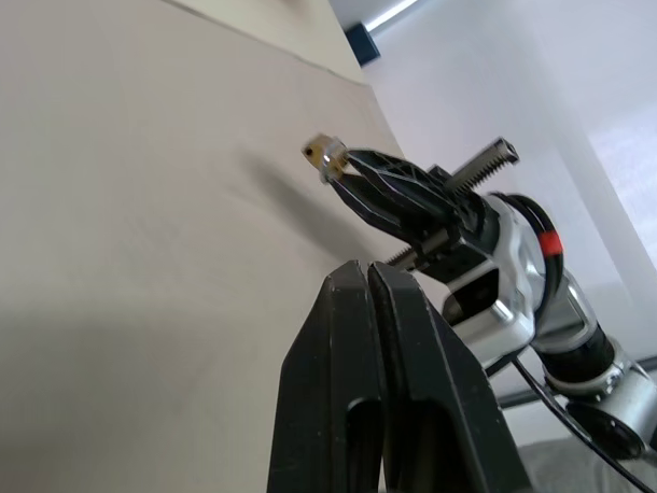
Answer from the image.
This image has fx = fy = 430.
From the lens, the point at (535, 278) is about 0.233 metres away.
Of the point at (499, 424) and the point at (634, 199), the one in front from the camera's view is the point at (499, 424).
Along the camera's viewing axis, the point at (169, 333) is 0.150 metres out.
